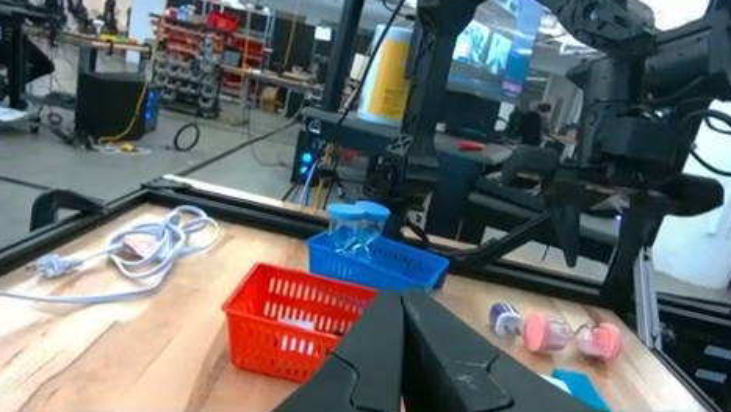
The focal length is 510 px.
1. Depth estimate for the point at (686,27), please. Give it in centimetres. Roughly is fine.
45 centimetres
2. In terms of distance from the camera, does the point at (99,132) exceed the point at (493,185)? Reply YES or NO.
YES
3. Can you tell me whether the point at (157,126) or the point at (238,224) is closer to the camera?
the point at (238,224)
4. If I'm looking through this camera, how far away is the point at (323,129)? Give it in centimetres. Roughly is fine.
115 centimetres
